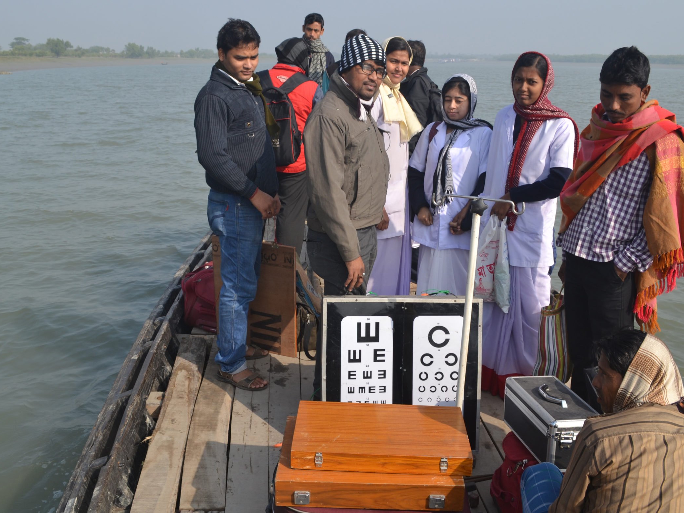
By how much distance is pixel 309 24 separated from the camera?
21.0 feet

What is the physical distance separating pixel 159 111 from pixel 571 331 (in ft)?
109

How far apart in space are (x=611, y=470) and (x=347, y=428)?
1.12 metres

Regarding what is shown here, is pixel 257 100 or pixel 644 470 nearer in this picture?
pixel 644 470

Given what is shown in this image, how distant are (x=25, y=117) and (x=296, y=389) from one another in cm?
2852

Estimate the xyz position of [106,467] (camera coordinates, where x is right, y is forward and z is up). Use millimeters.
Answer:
(-1097, 2835, -983)

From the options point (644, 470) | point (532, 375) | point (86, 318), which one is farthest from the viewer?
point (86, 318)

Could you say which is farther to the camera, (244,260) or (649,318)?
(244,260)

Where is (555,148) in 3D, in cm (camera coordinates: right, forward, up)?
(122, 345, 62)

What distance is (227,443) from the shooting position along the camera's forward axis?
3.24m

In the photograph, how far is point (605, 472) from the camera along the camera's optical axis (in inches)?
70.4

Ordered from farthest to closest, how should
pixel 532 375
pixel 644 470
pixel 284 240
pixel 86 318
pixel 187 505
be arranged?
pixel 86 318
pixel 284 240
pixel 532 375
pixel 187 505
pixel 644 470

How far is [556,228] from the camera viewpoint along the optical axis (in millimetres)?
12528

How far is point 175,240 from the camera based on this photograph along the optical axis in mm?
11694

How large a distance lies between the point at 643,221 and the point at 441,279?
4.42ft

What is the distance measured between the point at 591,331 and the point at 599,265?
1.19 ft

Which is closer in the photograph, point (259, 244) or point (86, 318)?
point (259, 244)

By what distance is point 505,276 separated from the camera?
3628 millimetres

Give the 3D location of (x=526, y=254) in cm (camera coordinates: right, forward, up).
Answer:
(109, 359, 1)

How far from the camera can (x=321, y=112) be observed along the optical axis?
3.03 metres

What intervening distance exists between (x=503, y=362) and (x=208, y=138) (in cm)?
219

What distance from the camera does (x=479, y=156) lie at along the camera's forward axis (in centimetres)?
382

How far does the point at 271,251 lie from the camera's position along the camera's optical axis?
3996 millimetres
